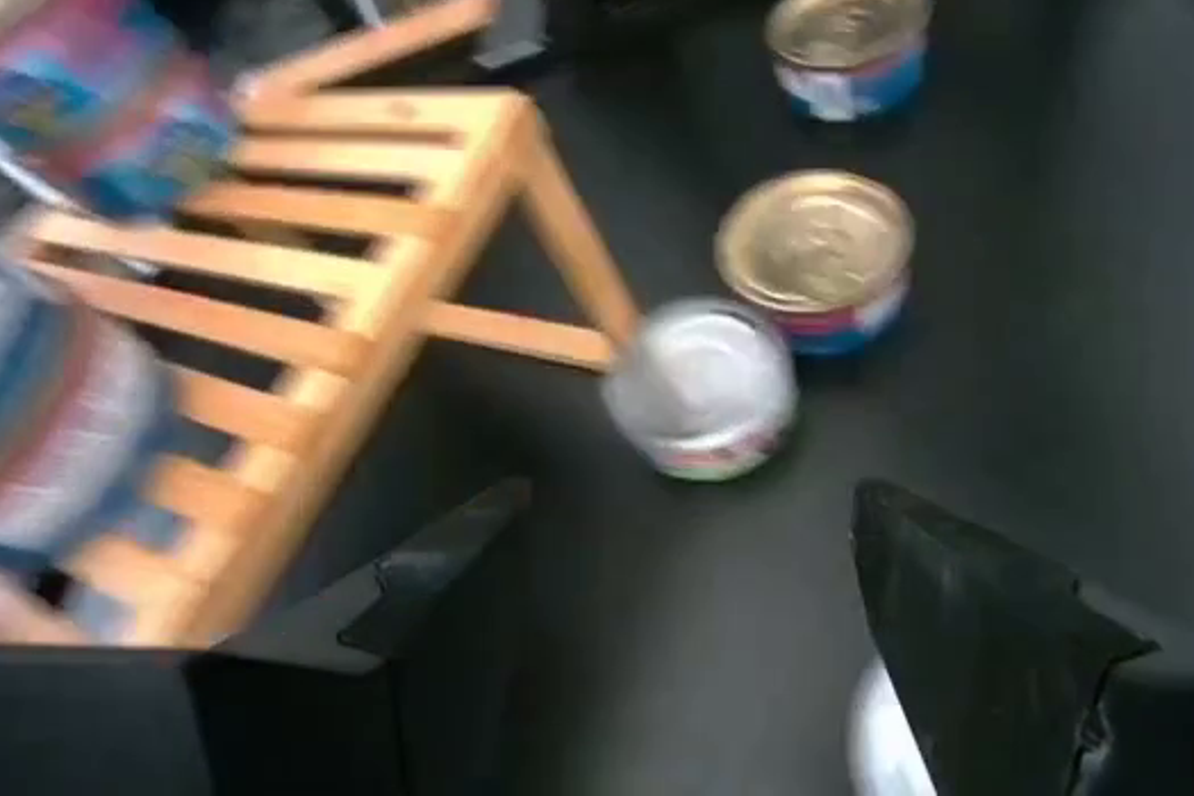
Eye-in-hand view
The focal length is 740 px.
true width of the silver-lidded tin seen at x=703, y=383: 88 mm
distance from camera to the silver-lidded tin seen at x=703, y=383: 338 mm
